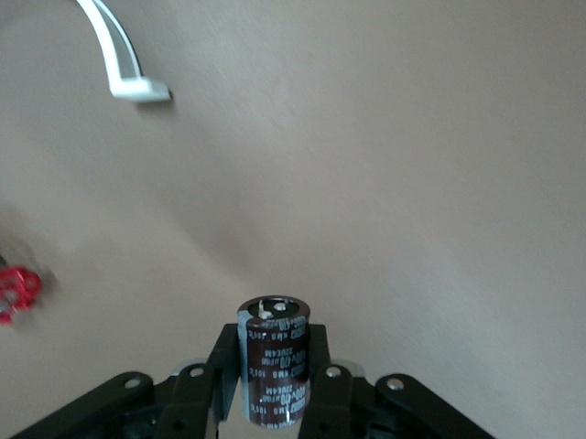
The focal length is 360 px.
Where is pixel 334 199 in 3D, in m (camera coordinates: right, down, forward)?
(0.026, -0.016, 0.238)

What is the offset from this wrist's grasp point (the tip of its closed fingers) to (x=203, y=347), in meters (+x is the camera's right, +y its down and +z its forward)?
(-0.056, 0.028, 0.091)

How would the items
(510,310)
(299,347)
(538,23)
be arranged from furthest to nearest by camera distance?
(510,310) → (538,23) → (299,347)

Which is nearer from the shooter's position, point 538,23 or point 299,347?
point 299,347

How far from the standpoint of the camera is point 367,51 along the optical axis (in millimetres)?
224

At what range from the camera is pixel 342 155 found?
23.3 cm

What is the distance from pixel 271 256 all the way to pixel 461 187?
0.445ft

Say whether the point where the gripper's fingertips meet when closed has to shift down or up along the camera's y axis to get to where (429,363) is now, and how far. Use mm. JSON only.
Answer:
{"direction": "down", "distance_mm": 38}

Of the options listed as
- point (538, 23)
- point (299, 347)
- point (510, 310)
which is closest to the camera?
point (299, 347)

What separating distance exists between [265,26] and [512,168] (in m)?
0.185

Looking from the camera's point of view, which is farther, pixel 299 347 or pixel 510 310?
pixel 510 310

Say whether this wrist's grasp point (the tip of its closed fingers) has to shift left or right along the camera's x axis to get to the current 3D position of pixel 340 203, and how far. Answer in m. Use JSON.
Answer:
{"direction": "right", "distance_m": 0.040}

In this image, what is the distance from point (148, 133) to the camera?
0.769ft

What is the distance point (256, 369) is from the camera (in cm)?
14.0

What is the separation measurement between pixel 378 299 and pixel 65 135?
240mm

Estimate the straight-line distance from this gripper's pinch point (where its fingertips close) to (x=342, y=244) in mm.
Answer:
101

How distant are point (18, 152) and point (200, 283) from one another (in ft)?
0.496

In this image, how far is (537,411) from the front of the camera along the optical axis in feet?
0.842

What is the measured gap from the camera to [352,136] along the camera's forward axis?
0.232m

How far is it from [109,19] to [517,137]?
0.267 meters

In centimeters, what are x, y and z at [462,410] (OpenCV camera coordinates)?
(12.2, 13.7, 25.8)

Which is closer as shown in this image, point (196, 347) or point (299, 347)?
point (299, 347)

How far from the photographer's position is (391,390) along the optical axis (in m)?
0.107

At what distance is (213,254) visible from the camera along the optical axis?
0.804 ft

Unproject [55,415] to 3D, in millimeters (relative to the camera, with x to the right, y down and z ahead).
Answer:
(-65, 52, 95)

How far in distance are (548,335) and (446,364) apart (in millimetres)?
74

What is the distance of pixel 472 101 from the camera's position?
8.93 inches
